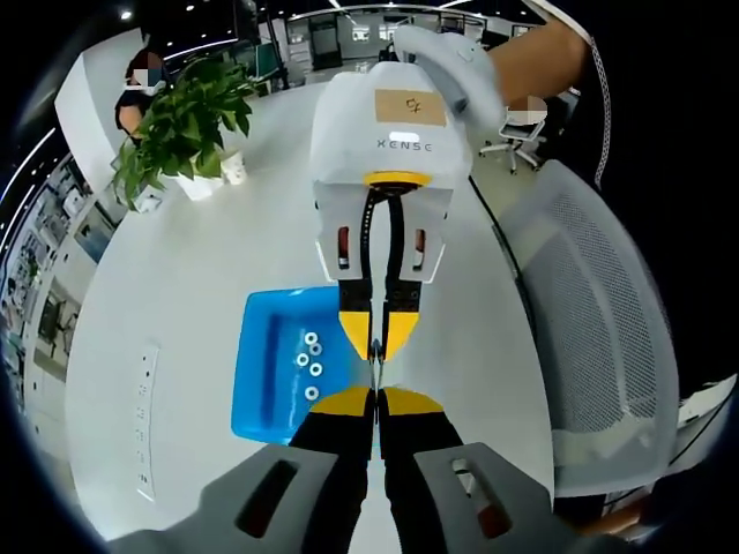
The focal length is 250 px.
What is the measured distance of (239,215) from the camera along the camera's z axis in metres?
0.426

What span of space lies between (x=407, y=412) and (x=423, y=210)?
113mm

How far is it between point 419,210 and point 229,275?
0.333 meters

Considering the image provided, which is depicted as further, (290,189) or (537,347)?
(290,189)

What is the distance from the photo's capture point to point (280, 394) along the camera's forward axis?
243mm

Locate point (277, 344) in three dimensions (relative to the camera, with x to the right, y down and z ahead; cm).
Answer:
(-12.1, 8.2, 27.8)

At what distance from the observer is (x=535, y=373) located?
0.777 ft

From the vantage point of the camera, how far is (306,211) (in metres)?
0.411

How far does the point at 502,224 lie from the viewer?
1.178ft

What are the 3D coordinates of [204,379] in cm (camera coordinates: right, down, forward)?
(-23.1, 13.7, 25.1)

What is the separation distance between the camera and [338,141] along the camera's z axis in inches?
2.91

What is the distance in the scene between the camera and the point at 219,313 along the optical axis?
1.007 ft

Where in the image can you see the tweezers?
[378,372]

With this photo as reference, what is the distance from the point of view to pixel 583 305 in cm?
22.3

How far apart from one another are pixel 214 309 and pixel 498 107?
396mm

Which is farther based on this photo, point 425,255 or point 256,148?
point 256,148

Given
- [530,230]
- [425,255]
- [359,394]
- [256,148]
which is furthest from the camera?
[256,148]

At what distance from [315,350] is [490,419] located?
0.218m
